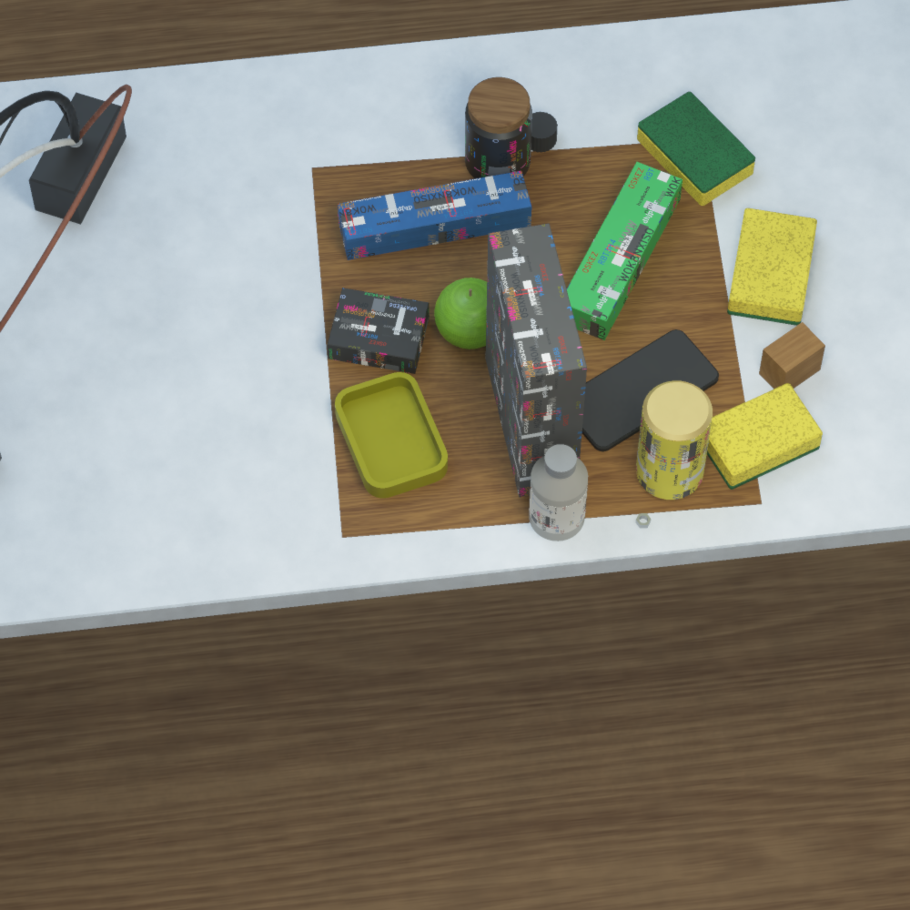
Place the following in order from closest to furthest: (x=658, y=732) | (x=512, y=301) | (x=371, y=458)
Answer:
1. (x=512, y=301)
2. (x=371, y=458)
3. (x=658, y=732)

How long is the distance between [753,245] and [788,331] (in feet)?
0.389

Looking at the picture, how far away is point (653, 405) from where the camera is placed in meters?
2.749

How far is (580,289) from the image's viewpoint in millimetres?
2915

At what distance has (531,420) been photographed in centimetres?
271.5

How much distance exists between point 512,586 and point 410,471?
84.4 cm

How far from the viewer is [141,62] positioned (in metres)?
4.084

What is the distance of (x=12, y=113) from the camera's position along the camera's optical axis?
108.32 inches

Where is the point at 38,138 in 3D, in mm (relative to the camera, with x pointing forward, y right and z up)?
(3054, -435, 331)

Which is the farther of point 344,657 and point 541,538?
point 344,657

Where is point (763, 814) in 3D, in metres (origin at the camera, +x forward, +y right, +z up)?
(3.519, 0.372, -0.433)

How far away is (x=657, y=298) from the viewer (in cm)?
295.5

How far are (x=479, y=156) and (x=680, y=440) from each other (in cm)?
42.5

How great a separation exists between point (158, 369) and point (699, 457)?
0.551 m

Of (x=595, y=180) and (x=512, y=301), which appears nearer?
(x=512, y=301)

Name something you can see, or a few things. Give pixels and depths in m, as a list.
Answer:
- jar (498,128): 2.934 m
- can (673,439): 2.735 m

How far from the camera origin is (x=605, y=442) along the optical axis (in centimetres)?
286.1

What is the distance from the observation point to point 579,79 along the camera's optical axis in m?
3.093
